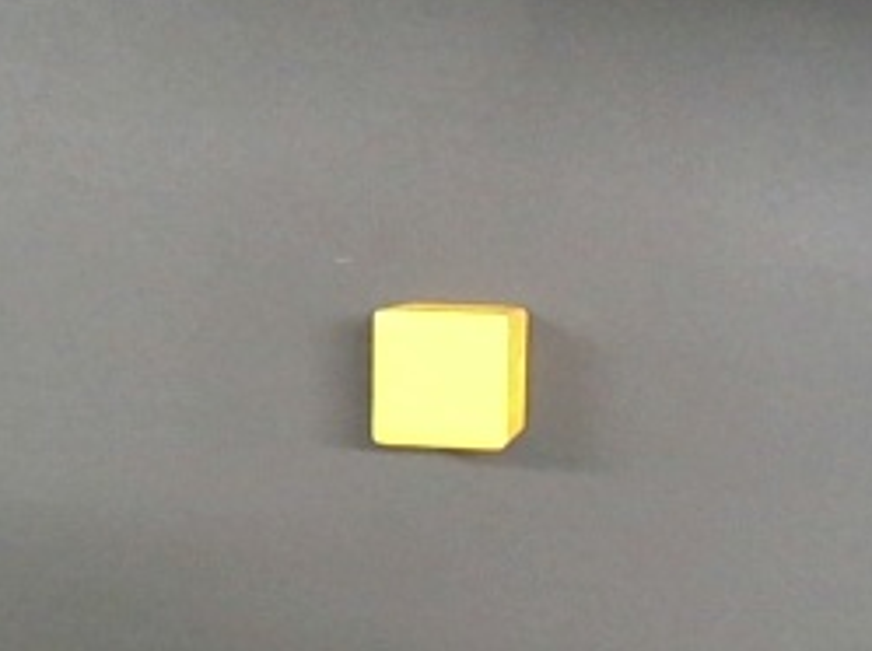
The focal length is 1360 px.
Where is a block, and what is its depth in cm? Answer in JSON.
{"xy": [450, 376], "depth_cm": 49.2}
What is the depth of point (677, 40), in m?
0.52
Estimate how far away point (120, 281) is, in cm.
54.6
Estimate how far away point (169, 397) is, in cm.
55.0
